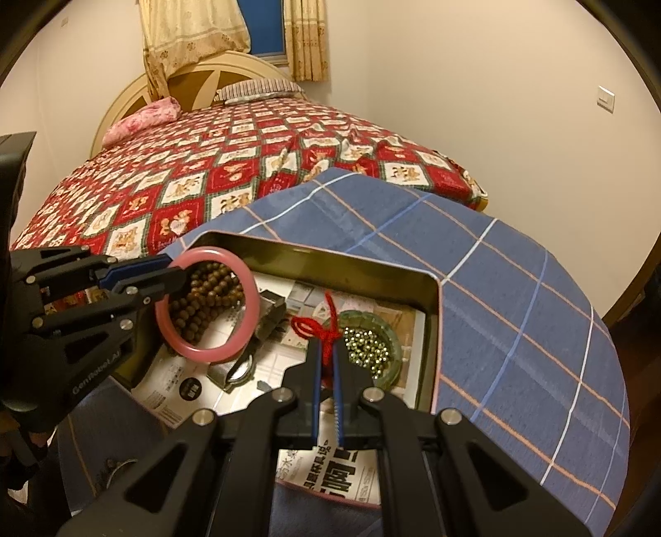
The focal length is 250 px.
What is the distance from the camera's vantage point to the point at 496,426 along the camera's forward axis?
0.127 metres

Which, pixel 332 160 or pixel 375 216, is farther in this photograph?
pixel 332 160

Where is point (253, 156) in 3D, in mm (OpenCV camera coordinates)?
(-131, -239, 427)

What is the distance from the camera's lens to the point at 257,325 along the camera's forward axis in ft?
0.558

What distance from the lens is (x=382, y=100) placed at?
1686mm

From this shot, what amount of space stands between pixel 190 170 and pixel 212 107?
1.626 meters

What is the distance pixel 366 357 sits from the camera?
6.36 inches

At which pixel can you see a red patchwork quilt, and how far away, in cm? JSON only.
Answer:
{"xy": [231, 165], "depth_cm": 40.3}

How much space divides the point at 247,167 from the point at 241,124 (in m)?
0.591

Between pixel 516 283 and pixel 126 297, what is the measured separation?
1.099 feet

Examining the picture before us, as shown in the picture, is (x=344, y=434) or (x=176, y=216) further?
(x=176, y=216)

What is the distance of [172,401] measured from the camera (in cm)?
14.4

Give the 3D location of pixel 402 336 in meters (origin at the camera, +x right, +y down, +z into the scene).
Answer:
(0.060, 0.041, 0.181)

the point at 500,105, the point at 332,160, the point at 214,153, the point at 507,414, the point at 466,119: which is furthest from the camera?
the point at 466,119

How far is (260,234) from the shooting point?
0.264m

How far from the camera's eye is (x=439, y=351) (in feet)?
0.409

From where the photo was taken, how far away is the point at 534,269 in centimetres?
22.6

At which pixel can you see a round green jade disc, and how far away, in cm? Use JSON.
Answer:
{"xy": [394, 343], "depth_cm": 16.5}

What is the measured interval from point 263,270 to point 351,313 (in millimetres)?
92
